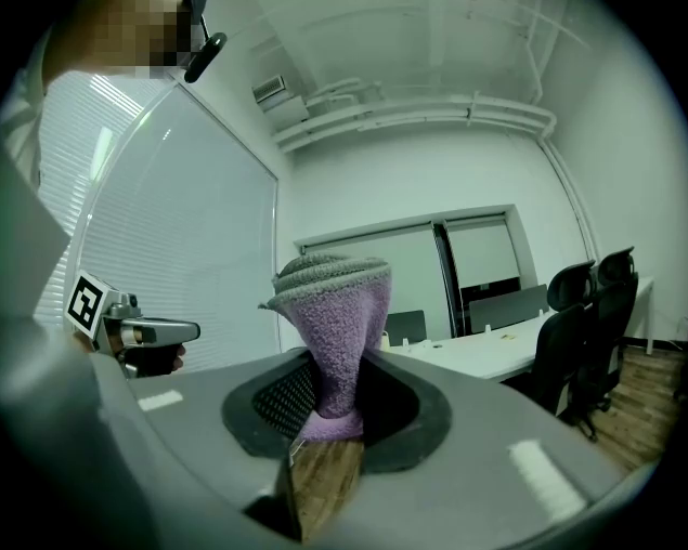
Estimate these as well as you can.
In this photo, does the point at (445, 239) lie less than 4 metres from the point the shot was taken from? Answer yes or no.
yes
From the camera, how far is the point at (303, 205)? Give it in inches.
63.5 inches
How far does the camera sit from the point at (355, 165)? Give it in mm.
1533 millimetres
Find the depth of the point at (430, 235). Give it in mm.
1393 millimetres
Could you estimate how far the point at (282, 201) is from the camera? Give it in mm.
1461 millimetres
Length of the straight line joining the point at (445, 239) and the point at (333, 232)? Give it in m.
1.088 metres
